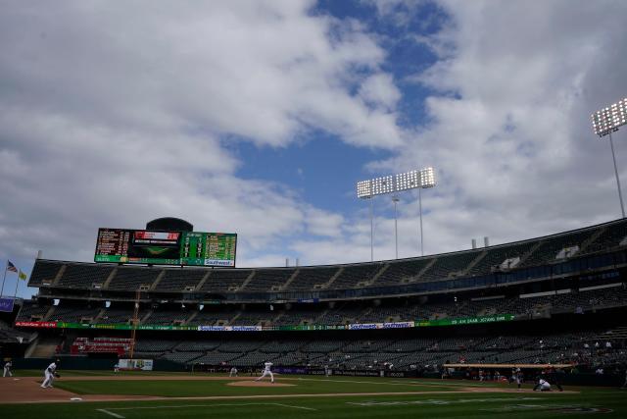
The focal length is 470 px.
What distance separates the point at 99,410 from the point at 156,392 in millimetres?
11432

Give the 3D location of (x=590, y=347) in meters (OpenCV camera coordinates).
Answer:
(31.05, 15.50, 52.84)

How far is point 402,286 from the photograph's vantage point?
3046 inches

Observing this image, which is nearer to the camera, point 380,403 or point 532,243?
point 380,403

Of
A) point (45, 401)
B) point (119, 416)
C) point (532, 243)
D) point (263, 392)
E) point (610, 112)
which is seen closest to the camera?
point (119, 416)

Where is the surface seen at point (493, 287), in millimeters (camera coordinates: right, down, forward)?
(25668, 11050, 67250)

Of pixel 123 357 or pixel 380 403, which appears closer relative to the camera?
pixel 380 403

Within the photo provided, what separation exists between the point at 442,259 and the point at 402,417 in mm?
63051

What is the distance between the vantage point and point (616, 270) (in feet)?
190

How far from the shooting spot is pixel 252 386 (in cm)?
3884

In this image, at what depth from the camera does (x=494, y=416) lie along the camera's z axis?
1845 centimetres

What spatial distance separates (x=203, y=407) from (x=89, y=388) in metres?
16.7

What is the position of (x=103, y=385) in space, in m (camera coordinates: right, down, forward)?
(-16.62, 13.87, 37.25)

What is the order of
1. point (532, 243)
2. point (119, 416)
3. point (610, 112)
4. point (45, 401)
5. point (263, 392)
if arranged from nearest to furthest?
point (119, 416), point (45, 401), point (263, 392), point (610, 112), point (532, 243)

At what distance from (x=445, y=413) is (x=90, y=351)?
239 feet

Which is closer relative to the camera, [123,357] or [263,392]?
[263,392]

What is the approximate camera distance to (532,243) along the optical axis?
68.6 meters

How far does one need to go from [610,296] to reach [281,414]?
50444 mm

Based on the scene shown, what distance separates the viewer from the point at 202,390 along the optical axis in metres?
33.8

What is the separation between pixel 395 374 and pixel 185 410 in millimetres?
46438

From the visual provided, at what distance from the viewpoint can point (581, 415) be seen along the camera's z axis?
1855 centimetres

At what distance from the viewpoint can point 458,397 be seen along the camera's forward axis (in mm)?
27469

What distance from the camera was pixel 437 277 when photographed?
74.4 meters
